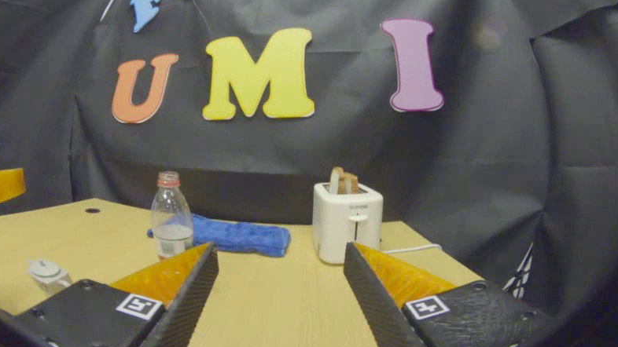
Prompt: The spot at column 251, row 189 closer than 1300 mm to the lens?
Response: Yes

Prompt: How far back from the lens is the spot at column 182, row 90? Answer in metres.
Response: 0.733 m

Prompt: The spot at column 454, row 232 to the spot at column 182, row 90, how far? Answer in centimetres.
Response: 99.0 cm

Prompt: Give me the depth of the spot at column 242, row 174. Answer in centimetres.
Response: 70.6 cm

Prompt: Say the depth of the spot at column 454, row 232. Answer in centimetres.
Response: 61.4 cm

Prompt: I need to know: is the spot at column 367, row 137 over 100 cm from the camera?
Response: No

